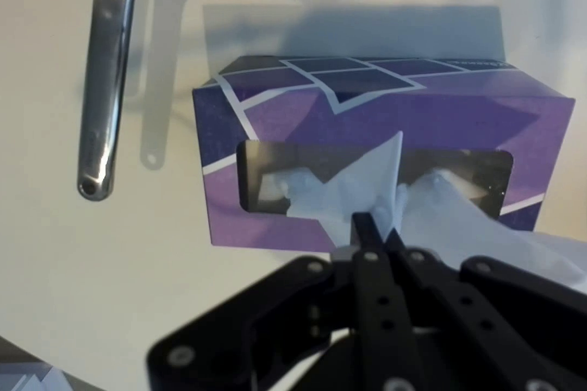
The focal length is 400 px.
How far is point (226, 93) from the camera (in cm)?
24.9
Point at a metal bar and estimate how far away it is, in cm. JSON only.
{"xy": [111, 23], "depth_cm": 23.6}
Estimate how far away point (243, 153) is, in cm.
26.6
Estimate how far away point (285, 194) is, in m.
0.27
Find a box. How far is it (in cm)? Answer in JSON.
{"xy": [313, 109], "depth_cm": 24.8}
